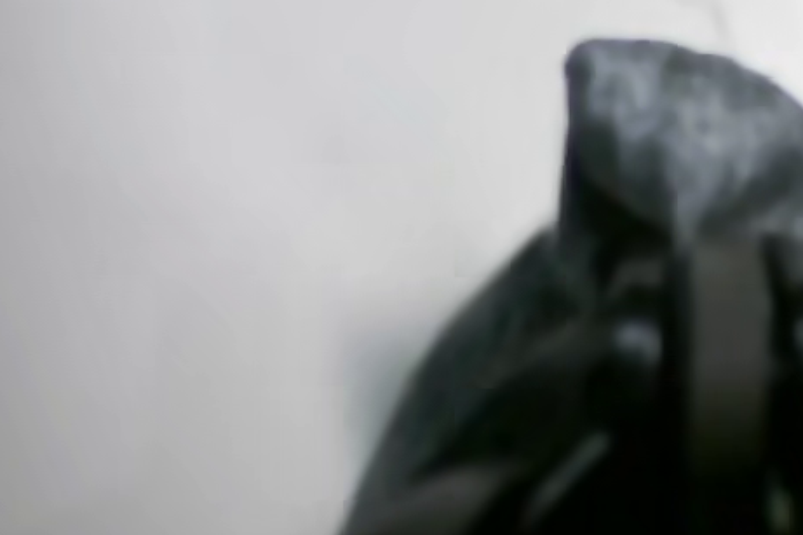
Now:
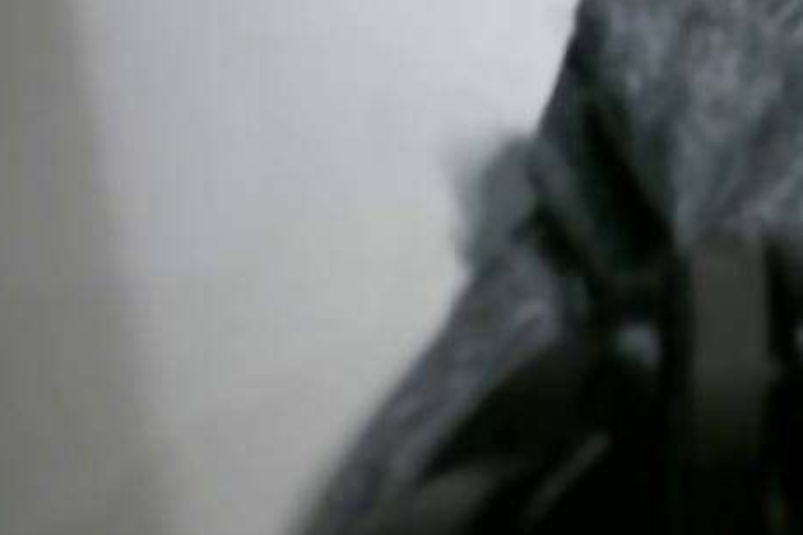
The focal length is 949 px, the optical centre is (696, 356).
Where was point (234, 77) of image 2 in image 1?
out of view
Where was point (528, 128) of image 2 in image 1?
out of view
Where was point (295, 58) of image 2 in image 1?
out of view
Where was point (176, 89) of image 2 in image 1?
out of view
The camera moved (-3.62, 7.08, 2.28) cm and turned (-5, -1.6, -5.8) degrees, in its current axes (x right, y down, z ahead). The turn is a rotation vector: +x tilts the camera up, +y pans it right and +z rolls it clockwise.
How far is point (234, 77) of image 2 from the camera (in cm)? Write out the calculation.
In image 1: out of view, so can't triangulate
Depth ≈ 13.8 cm
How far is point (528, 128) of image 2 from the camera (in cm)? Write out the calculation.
In image 1: out of view, so can't triangulate
Depth ≈ 14.5 cm
